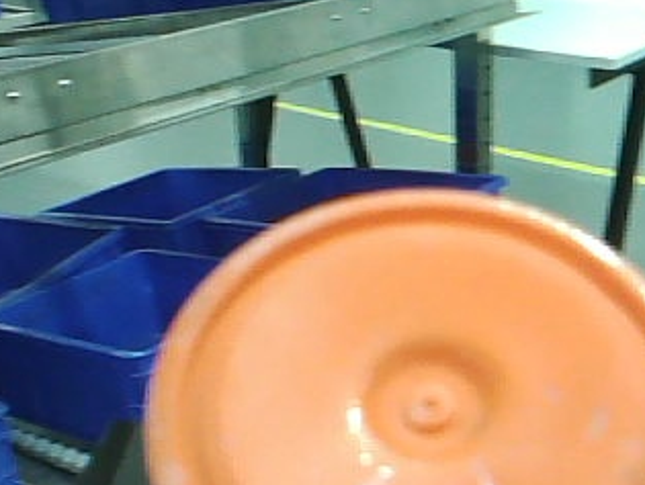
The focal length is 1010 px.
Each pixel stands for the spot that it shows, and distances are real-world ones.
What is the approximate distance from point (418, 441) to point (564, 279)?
2.0cm

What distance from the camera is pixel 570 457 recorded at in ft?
0.257

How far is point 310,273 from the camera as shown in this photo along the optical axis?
90mm

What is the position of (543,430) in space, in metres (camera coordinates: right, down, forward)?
(0.018, 0.015, 0.080)

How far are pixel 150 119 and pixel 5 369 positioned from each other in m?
0.649

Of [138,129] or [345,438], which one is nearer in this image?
[345,438]

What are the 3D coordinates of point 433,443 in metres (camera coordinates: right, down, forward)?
(0.009, 0.016, 0.082)

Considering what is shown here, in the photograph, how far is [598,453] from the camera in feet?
0.260

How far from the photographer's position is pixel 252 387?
0.085 m

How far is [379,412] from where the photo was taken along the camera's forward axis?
84 millimetres

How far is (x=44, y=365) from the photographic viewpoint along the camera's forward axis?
4.623 ft

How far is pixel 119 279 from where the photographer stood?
5.229 feet

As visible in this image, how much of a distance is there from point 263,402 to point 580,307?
1.11 inches

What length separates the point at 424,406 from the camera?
0.084m

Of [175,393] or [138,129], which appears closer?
[175,393]

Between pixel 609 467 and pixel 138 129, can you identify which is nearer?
pixel 609 467

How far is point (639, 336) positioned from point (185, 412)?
3.8 centimetres

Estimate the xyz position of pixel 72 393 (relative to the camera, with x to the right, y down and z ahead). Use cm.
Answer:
(-32.9, 20.1, 139.1)

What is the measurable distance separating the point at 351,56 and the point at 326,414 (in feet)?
3.203

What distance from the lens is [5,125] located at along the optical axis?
0.919 metres

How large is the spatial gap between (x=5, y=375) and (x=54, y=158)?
0.608 m
